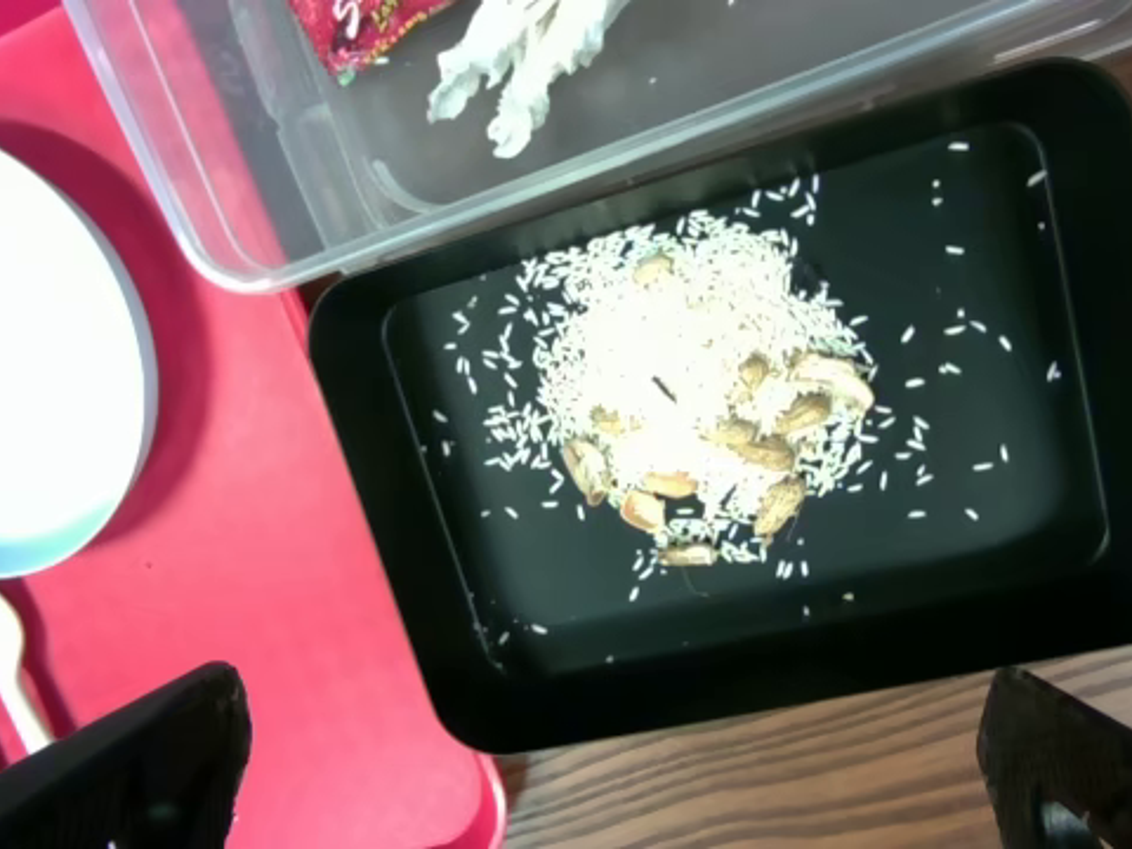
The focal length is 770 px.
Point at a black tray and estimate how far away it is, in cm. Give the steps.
Location: (946, 593)
Edges: (702, 165), (855, 691)
Size in the image = √((855 − 702)² + (691 − 165)²) = 548 px
Physical size ≈ 19.5 cm
Distance = focal length × physical size / size in the image = 770 × 19.5 / 548 = 27.4 cm
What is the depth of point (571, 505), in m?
0.302
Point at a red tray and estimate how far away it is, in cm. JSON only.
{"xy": [229, 574], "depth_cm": 33.1}
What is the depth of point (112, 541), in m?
0.336
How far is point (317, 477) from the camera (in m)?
0.316
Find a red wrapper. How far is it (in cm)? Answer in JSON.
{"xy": [345, 38], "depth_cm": 26.3}
